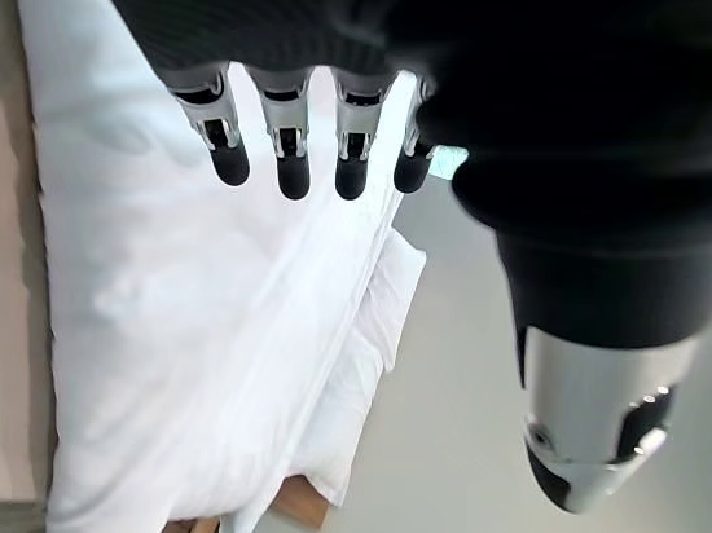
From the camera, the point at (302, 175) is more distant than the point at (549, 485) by three inches.
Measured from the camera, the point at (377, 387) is fifty-five inches away.
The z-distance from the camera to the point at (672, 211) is two inches.
